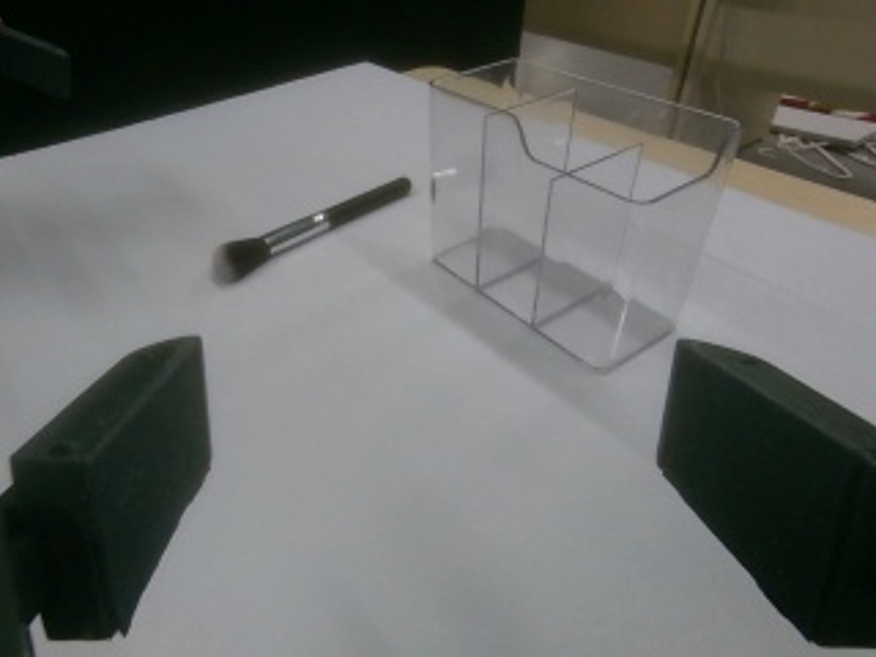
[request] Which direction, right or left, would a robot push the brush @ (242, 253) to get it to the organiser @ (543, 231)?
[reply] right
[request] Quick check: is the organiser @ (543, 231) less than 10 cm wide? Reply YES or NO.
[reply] NO
